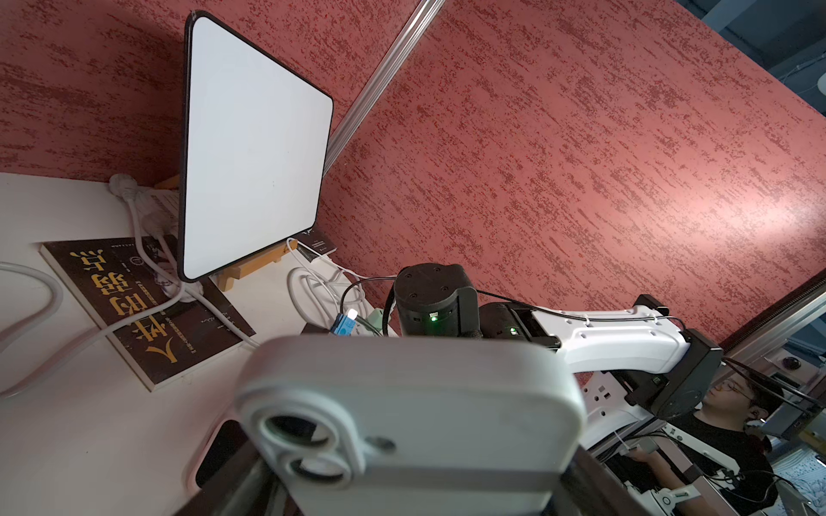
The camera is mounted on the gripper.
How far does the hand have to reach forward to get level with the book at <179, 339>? 216 millimeters.
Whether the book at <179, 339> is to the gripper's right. No.
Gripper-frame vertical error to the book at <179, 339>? 162 millimeters down.
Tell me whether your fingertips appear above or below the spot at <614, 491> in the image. Above.
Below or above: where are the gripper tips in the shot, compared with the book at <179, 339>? Below.
